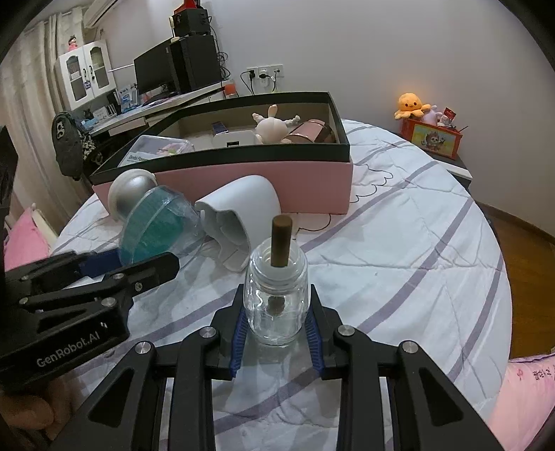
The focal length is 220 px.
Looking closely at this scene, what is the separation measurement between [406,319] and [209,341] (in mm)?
104

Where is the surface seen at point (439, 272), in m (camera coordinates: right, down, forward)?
(0.111, 0.031, 0.117)

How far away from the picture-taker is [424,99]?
884mm

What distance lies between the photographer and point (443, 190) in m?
0.179

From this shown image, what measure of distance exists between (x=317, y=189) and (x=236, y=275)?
0.084 metres

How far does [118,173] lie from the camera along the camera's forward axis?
0.171 m

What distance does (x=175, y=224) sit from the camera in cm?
13.6

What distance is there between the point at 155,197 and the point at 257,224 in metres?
0.074

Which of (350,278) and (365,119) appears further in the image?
(365,119)

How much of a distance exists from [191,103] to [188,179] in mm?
1120

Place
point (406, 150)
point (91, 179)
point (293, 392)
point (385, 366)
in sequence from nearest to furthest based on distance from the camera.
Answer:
point (385, 366)
point (293, 392)
point (91, 179)
point (406, 150)

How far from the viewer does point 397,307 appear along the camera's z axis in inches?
4.17

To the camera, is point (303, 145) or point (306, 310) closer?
point (306, 310)

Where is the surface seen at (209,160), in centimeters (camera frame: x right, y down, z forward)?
(-5.1, -5.0, 15.4)

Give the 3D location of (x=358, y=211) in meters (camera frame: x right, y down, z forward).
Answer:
(0.066, -0.012, 0.169)

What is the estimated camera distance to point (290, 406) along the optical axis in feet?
0.249

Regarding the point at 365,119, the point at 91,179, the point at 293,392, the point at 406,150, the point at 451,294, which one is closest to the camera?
the point at 293,392

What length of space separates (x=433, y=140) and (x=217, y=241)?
119.5 cm

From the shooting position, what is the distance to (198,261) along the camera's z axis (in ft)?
0.493

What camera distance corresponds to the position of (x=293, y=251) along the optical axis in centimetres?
8.6

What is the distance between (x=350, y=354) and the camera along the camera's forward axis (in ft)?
0.207

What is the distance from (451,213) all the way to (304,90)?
1290 mm

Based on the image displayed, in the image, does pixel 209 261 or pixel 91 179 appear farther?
pixel 91 179
